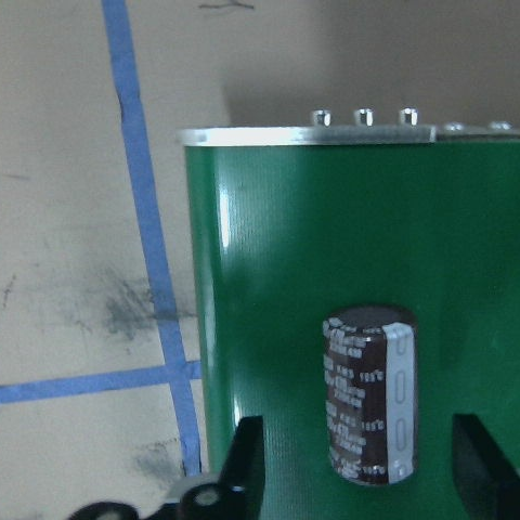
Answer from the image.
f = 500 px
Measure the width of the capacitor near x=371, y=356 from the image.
3.1 centimeters

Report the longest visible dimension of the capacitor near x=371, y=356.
6.3 centimeters

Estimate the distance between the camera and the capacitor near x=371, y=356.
16.1 centimeters

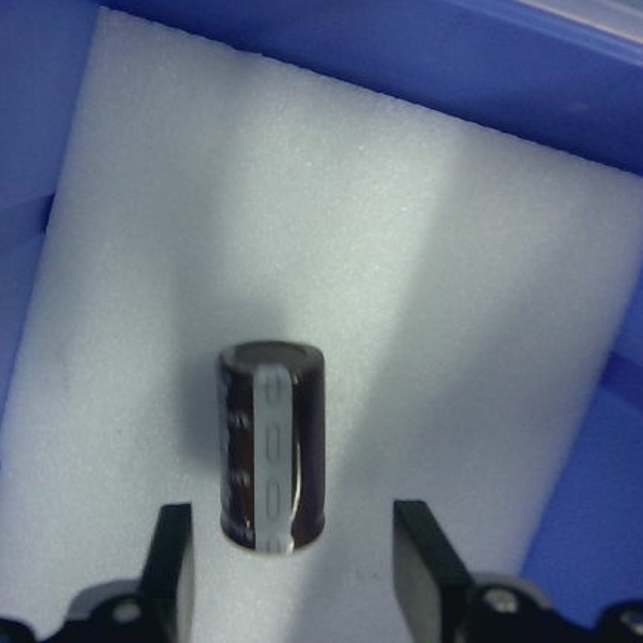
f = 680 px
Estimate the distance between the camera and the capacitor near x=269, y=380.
18.8 centimeters

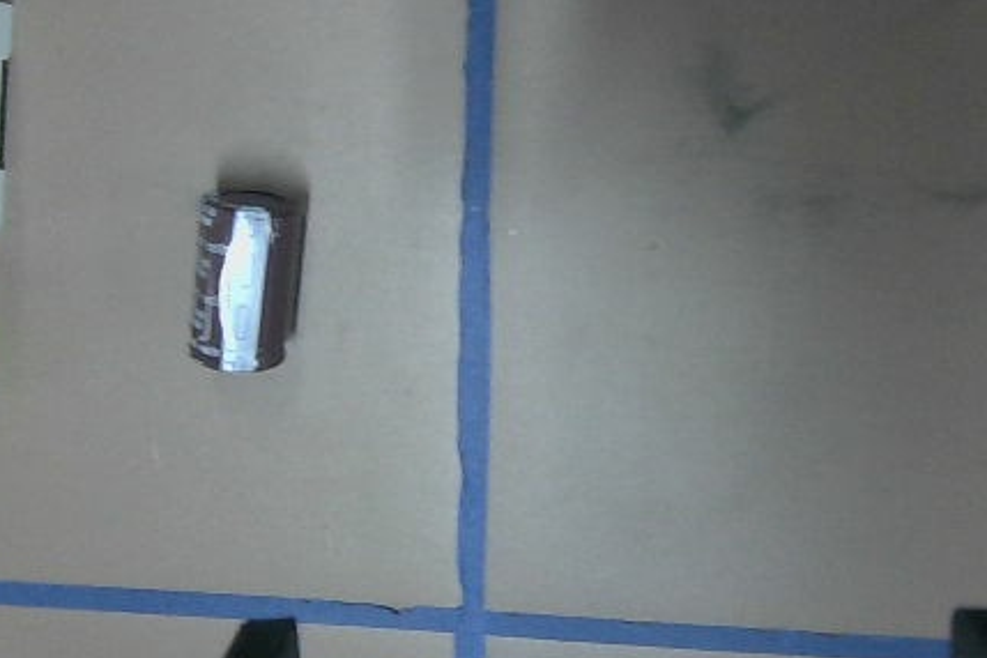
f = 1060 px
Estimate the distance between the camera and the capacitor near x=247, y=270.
31.7 centimeters

